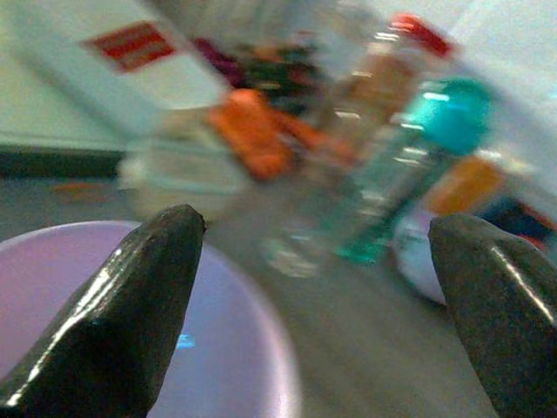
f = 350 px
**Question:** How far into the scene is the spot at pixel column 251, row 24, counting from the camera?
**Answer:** 0.817 m.

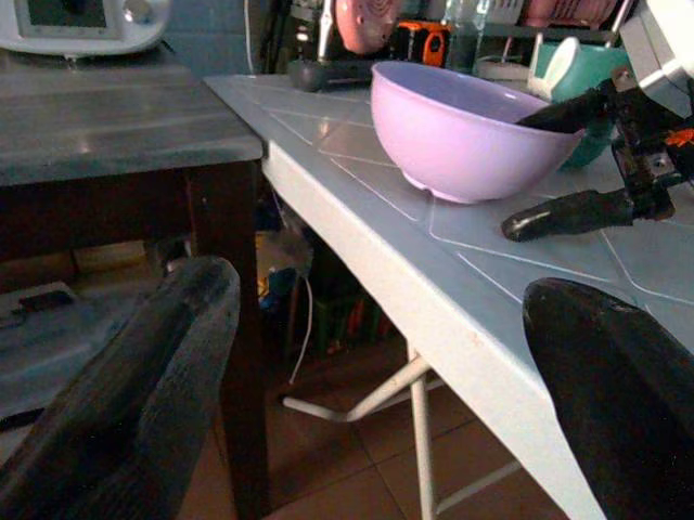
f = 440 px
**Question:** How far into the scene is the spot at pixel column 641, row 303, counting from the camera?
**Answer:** 0.212 m.

